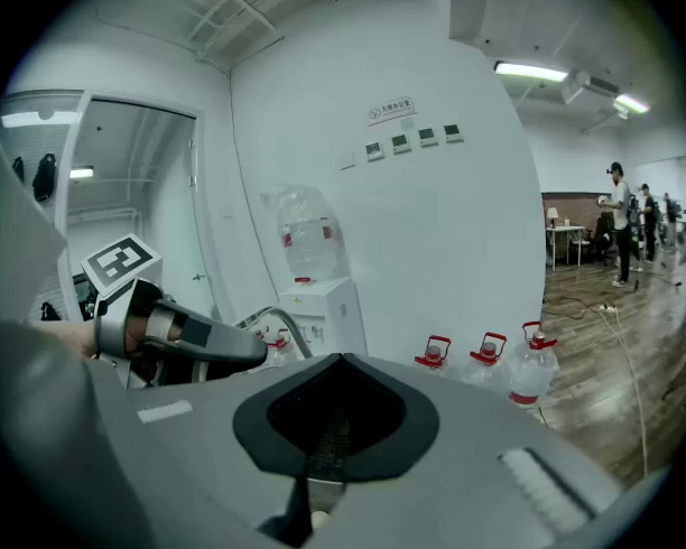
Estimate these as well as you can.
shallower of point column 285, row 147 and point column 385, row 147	Point column 385, row 147
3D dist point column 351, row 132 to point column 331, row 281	757 millimeters
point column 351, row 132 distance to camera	701 millimeters
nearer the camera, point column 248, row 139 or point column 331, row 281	Point column 331, row 281
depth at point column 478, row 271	660 millimeters
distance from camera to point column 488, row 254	623 millimeters
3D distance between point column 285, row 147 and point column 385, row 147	600 millimeters
